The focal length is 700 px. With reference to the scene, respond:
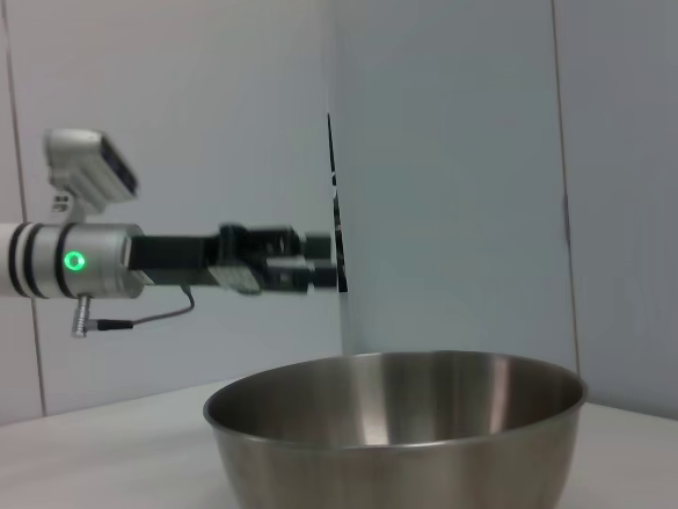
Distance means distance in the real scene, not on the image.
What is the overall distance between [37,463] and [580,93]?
59.9 cm

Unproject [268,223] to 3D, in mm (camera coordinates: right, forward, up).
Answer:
(-95, 944, 42)

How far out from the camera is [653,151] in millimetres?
614

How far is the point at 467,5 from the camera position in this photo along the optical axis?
76.7cm

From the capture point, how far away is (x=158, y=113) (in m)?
0.86

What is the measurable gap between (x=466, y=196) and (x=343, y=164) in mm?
244

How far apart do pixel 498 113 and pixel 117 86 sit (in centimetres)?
43.9

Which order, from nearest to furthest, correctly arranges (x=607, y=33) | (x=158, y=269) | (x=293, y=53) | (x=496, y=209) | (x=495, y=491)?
1. (x=495, y=491)
2. (x=158, y=269)
3. (x=607, y=33)
4. (x=496, y=209)
5. (x=293, y=53)

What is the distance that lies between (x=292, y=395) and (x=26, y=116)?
19.07 inches

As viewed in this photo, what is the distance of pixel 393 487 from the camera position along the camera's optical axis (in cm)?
31.5

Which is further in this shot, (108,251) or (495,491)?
(108,251)

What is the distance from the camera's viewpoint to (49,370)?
797mm

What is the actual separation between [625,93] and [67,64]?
0.59 meters

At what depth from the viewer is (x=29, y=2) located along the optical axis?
2.539 feet

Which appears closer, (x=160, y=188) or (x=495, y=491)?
(x=495, y=491)

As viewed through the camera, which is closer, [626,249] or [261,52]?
[626,249]

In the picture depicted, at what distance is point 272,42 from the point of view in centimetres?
94.0

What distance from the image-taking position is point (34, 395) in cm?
79.0

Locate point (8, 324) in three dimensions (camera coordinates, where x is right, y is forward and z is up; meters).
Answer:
(-0.363, 0.776, -0.077)

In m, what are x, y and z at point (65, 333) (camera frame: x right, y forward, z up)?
(-0.312, 0.805, -0.090)

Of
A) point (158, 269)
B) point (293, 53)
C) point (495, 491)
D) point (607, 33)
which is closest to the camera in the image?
point (495, 491)

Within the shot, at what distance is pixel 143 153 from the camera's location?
0.85 metres

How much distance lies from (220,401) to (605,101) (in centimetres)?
44.4
